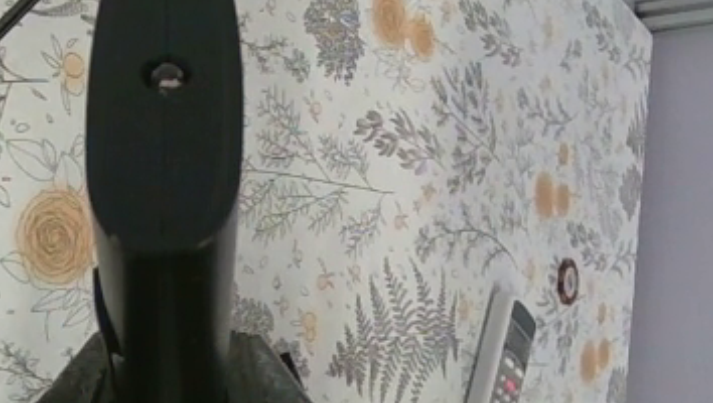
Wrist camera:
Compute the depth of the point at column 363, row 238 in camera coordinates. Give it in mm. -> About 528mm.
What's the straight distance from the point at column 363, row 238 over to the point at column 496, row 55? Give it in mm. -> About 225mm.
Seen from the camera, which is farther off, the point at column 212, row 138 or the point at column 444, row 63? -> The point at column 444, row 63.
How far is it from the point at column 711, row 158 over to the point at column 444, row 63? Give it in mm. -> About 465mm.
